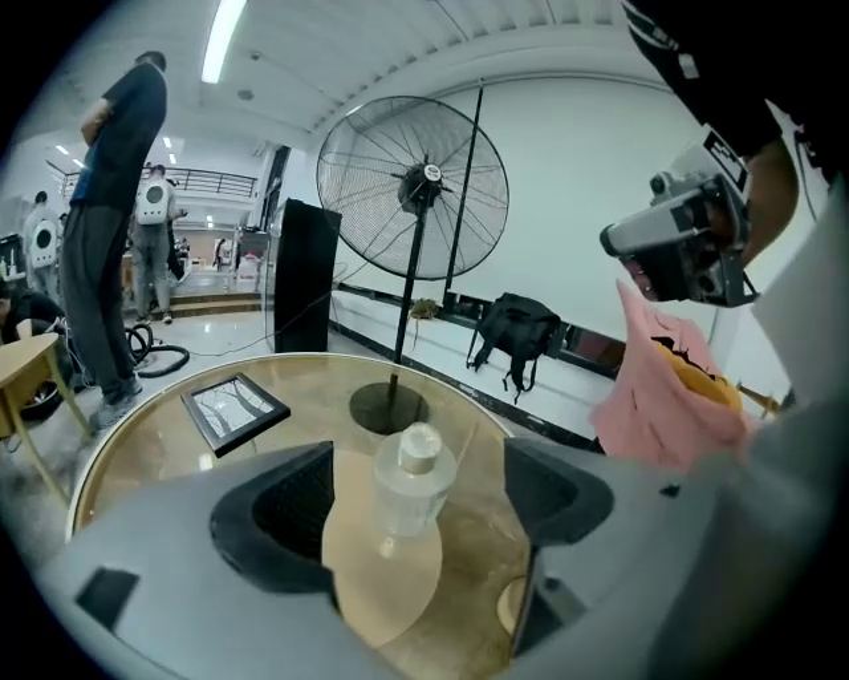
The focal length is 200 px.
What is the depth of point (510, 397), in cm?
119.0
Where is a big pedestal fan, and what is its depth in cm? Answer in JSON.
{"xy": [413, 187], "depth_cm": 66.6}
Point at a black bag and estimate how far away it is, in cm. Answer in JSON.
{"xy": [516, 326], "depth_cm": 109.3}
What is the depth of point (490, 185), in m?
0.724
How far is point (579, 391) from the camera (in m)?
0.947
